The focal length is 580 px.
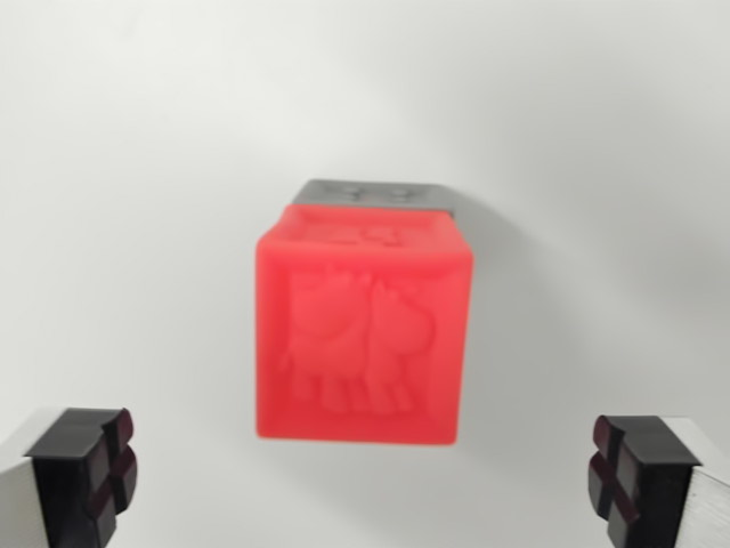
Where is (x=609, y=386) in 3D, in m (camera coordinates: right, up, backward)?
(0.107, -0.050, -0.265)

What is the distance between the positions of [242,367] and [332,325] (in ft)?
0.423

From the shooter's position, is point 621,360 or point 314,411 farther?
point 621,360

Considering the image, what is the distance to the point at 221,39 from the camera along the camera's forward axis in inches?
8.98

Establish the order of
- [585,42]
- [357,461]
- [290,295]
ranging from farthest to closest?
[357,461]
[585,42]
[290,295]

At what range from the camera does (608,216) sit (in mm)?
244

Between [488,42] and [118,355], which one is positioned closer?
[488,42]

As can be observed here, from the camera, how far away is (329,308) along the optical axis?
14.8 cm

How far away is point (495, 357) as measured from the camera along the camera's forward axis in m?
0.262

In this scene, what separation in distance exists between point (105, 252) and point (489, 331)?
172 millimetres

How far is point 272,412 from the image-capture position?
0.511 feet

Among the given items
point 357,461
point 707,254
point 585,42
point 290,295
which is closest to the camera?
point 290,295

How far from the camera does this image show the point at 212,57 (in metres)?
0.230

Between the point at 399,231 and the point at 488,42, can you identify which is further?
the point at 488,42

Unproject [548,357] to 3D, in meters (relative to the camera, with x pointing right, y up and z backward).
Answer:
(0.079, -0.037, -0.262)

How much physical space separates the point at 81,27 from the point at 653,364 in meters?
0.279

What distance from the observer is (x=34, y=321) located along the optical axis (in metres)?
0.261

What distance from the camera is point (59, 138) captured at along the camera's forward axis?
24.0cm

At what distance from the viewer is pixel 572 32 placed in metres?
0.225

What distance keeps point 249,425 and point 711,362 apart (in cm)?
21.3

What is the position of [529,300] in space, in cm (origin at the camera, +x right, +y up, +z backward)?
(6.8, -1.1, -25.5)

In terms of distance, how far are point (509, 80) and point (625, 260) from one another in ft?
0.300

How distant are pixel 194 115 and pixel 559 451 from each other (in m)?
0.222
